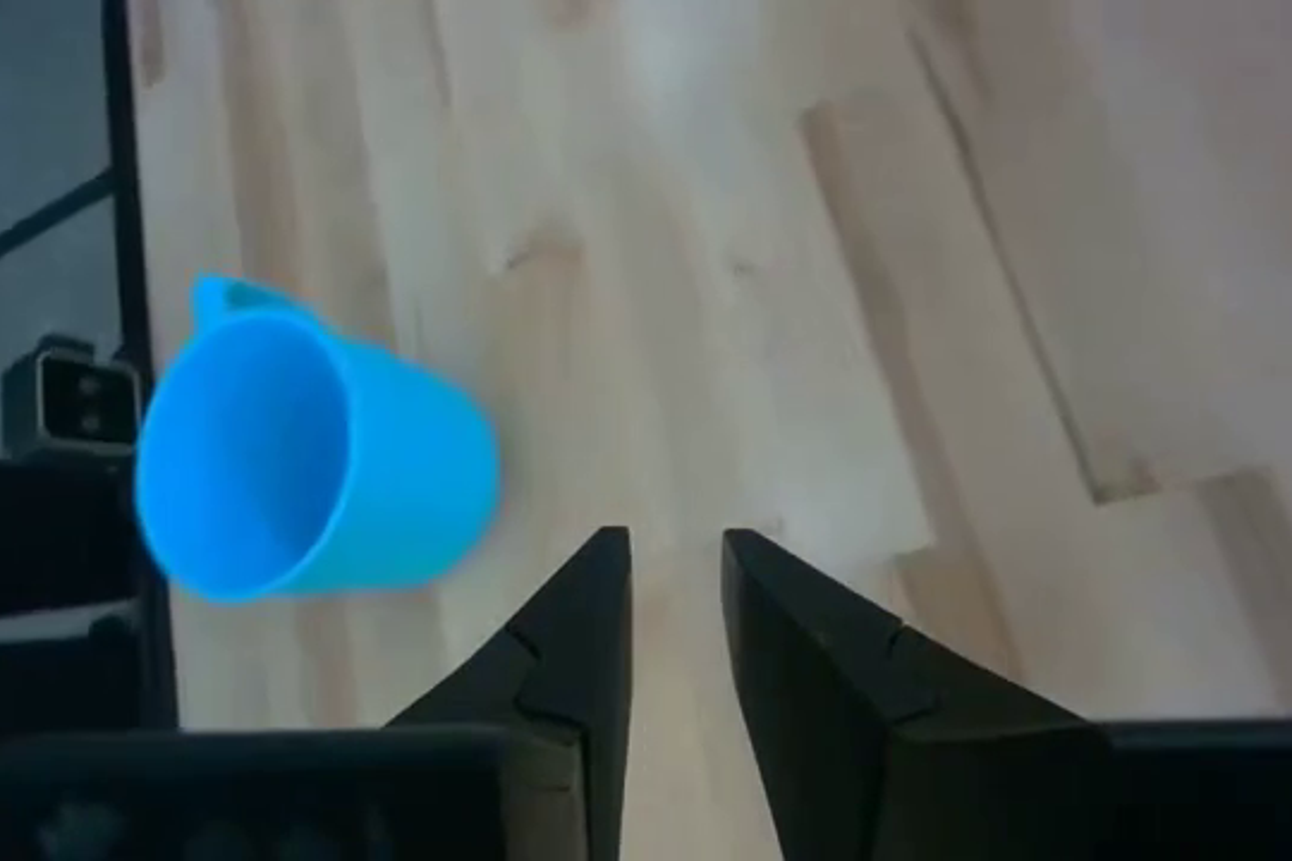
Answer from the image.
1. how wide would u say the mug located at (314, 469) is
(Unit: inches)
The mug located at (314, 469) is approximately 3.0 in in width.
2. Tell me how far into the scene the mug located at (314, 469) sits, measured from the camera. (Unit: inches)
In this image, the depth of the mug located at (314, 469) is roughly 11.5 in.
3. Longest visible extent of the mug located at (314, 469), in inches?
The longest side of the mug located at (314, 469) is approximately 4.4 in.
